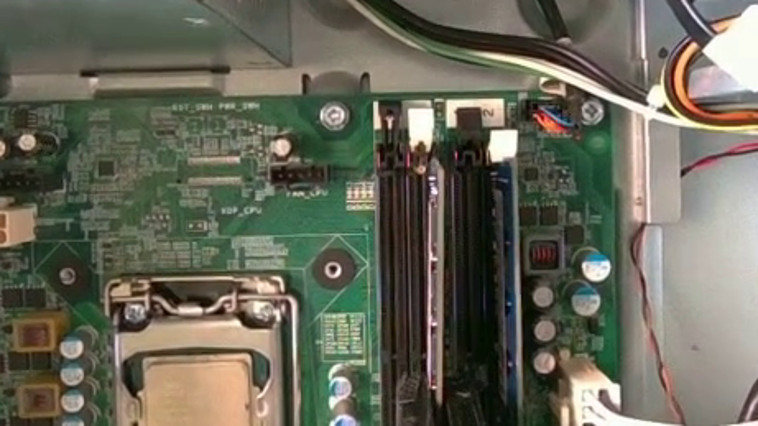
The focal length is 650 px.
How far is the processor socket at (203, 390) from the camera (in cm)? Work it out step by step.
Physical span: about 5.1 cm
Opposite edges: (115, 396), (298, 384)
Span in the image = sqrt((298 - 115)^2 + (396 - 384)^2) = 183 px
Depth = focal length * physical span / span in the image = 650 * 5.1 / 183 = 18.1 cm
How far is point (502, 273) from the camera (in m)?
0.163
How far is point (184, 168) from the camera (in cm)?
18.5
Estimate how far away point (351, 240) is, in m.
0.186
